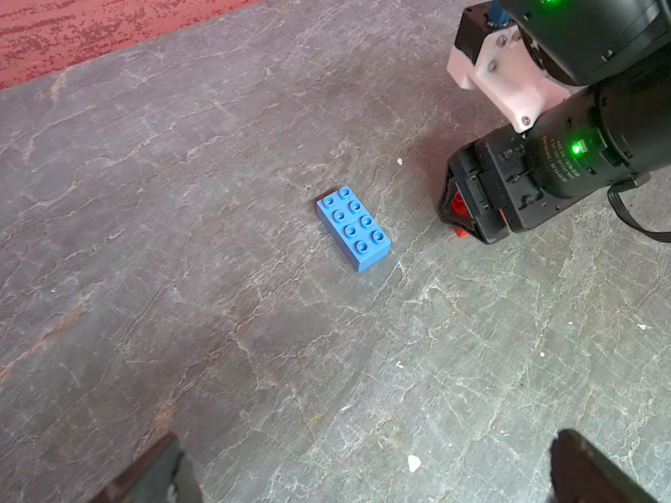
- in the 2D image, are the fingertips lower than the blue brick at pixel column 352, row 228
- Yes
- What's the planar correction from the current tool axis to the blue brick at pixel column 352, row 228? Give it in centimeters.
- Left by 1.3 cm, down by 4.0 cm
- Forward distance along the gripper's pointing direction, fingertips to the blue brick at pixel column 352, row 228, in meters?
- 0.210 m
